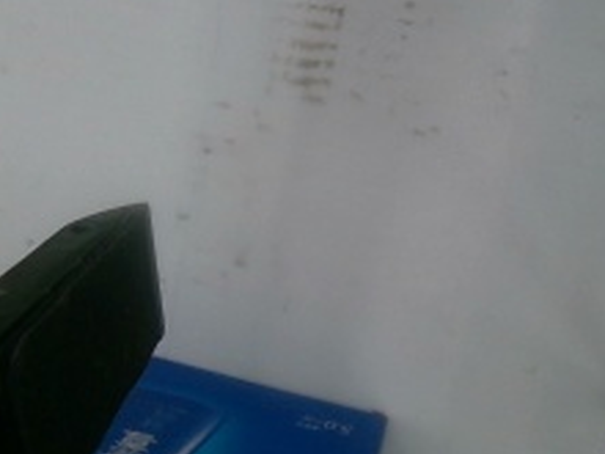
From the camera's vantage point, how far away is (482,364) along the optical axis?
0.377 m

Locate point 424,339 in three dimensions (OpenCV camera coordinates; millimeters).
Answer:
(79, 72, 383)

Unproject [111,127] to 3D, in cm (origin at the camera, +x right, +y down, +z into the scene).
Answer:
(-12.7, -6.7, 41.2)

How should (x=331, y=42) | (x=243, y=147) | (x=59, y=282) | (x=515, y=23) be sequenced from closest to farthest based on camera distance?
(x=59, y=282), (x=515, y=23), (x=331, y=42), (x=243, y=147)

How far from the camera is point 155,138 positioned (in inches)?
15.96

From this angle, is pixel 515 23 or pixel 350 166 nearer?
pixel 515 23

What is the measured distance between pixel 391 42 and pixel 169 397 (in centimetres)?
26.0

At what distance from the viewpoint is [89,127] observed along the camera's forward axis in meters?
0.416

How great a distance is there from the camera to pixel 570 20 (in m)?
0.328

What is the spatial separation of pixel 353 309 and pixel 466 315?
0.072 meters

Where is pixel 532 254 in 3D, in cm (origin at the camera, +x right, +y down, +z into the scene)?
(14.1, 1.7, 35.7)

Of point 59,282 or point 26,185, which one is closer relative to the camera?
point 59,282

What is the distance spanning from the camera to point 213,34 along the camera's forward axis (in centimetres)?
38.2

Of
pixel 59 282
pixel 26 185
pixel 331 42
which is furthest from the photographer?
pixel 26 185

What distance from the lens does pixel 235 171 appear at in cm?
39.5

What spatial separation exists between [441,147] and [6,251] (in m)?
0.316

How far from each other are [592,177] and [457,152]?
81 millimetres

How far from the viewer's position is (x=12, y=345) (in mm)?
66

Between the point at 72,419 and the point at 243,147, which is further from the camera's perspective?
the point at 243,147

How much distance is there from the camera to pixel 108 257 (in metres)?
0.084

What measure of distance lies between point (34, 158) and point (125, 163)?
6.8 centimetres

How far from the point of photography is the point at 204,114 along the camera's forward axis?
39.3 cm

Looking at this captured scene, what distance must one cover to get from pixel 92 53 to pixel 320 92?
15.8cm
